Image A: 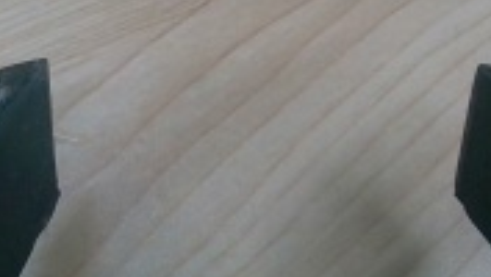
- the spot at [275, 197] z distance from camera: 5 inches.
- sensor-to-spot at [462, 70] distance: 5 inches.
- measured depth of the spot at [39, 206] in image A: 3 inches.
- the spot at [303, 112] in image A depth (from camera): 5 inches.
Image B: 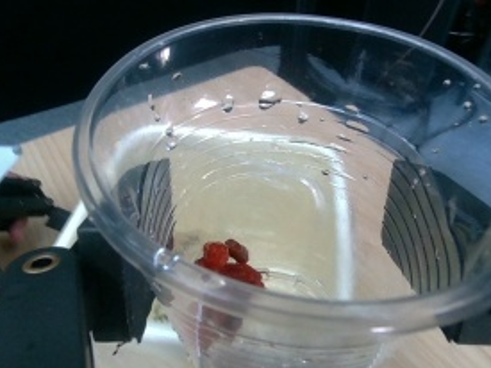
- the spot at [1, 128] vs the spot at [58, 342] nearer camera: The spot at [58, 342].
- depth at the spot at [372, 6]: 55 inches.
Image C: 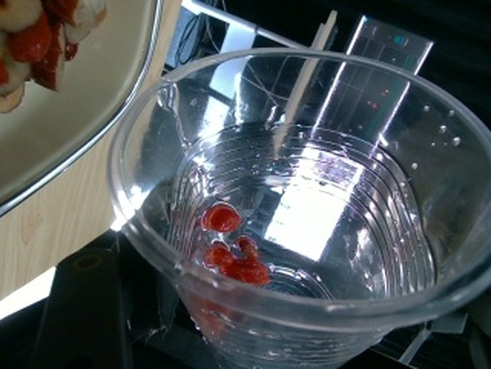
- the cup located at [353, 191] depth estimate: 6 inches.
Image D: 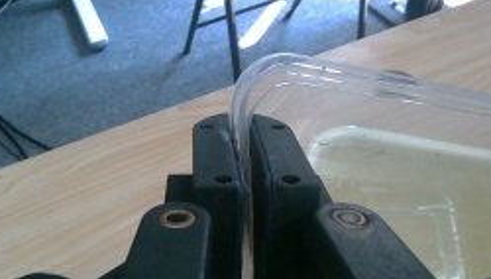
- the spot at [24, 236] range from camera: 14 inches.
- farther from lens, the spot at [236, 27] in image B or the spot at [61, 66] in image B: The spot at [61, 66] in image B.
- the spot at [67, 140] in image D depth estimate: 48 inches.
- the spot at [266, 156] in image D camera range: 4 inches.
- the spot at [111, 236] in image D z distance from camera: 14 inches.
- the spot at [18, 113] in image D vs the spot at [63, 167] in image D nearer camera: The spot at [63, 167] in image D.
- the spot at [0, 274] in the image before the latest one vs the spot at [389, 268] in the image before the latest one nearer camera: The spot at [389, 268] in the image before the latest one.
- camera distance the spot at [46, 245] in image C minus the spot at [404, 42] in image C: -44 inches.
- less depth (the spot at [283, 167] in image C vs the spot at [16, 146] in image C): The spot at [16, 146] in image C.
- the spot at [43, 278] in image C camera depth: 15 inches.
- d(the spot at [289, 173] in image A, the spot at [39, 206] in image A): 2 inches.
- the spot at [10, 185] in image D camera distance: 16 inches.
